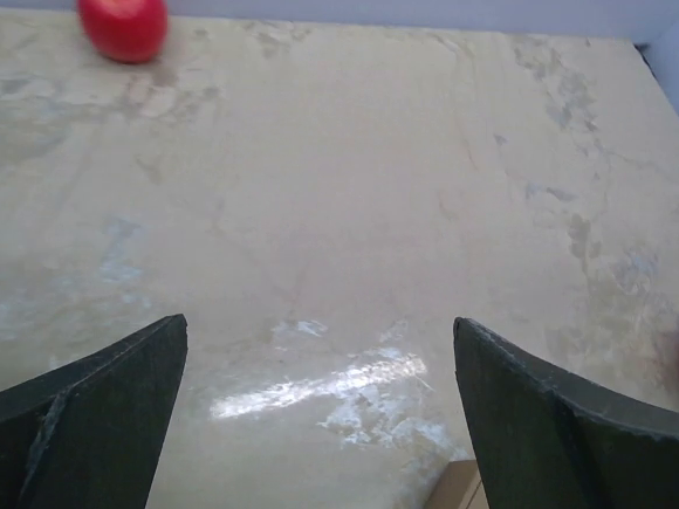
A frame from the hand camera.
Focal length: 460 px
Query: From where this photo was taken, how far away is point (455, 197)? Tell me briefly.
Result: The z-distance from the camera to point (455, 197) is 47.7 centimetres.
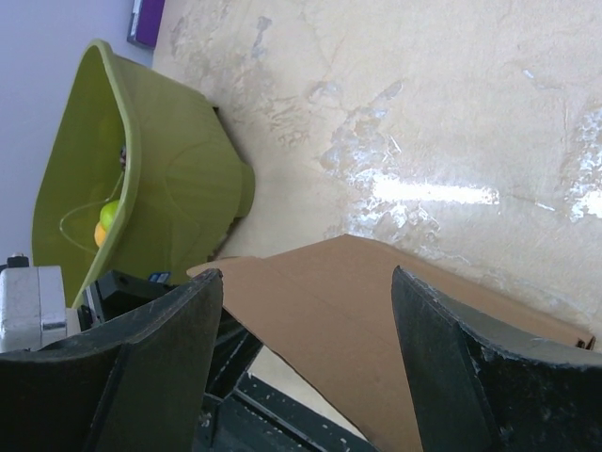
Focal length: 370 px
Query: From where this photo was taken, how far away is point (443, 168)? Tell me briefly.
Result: The z-distance from the camera to point (443, 168) is 30.9 centimetres.
